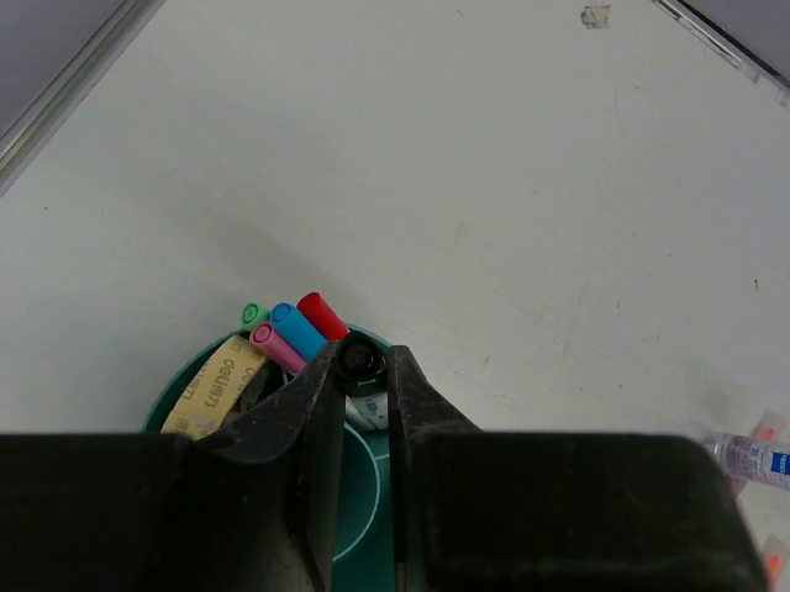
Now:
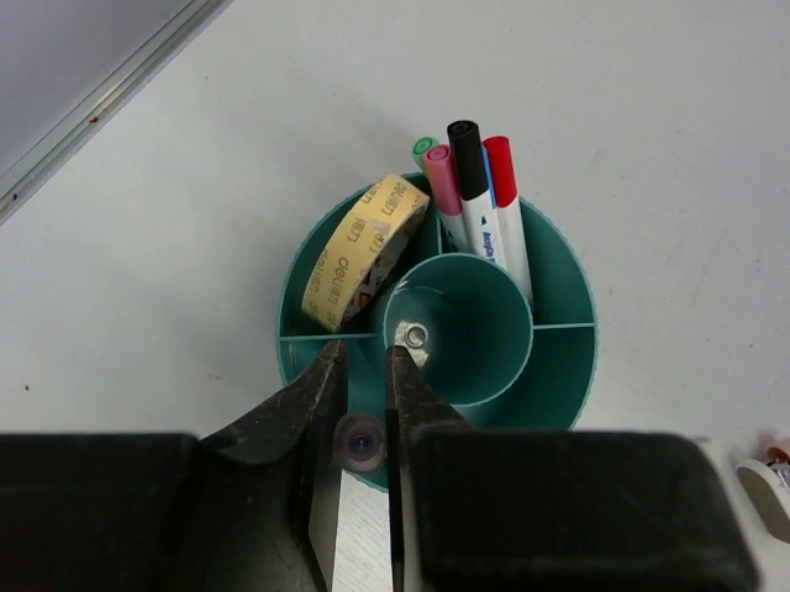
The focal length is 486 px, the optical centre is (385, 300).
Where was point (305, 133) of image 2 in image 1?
[161, 255]
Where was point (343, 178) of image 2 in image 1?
[207, 295]
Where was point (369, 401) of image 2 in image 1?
hidden
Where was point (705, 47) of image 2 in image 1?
[547, 108]
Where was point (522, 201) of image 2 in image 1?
[367, 335]
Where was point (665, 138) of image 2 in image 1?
[521, 202]
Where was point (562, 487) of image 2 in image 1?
on the gripper
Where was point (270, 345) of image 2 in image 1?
hidden
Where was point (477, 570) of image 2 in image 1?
on the gripper
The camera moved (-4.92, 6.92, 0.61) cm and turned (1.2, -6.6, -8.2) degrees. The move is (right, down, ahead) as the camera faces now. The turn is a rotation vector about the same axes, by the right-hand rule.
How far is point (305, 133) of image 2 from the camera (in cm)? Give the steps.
In image 1: (161, 255)
Lens distortion: small
Corrected for the turn = (161, 255) rotated by (-1.2, 6.6, 8.2) degrees = (233, 241)
Shift in y = 241 − 133 = 108 px
Pixels from centre = 241 − 300 = -59 px
Depth = (focal length × move down − pixels from centre × move ahead) / shift = (486 × 6.92 − (-59) × 0.61) / 108 = (3363.12 − (-35.99)) / 108 = 3399.11 / 108 = 31.5 cm
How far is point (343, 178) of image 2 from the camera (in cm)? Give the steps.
In image 1: (207, 295)
Lens distortion: small
Corrected for the turn = (207, 295) rotated by (-1.2, 6.6, 8.2) degrees = (270, 285)
Shift in y = 285 − 178 = 107 px
Pixels from centre = 285 − 300 = -15 px
Depth = (focal length × move down − pixels from centre × move ahead) / shift = (486 × 6.92 − (-15) × 0.61) / 107 = (3363.12 − (-9.15)) / 107 = 3372.27 / 107 = 31.5 cm
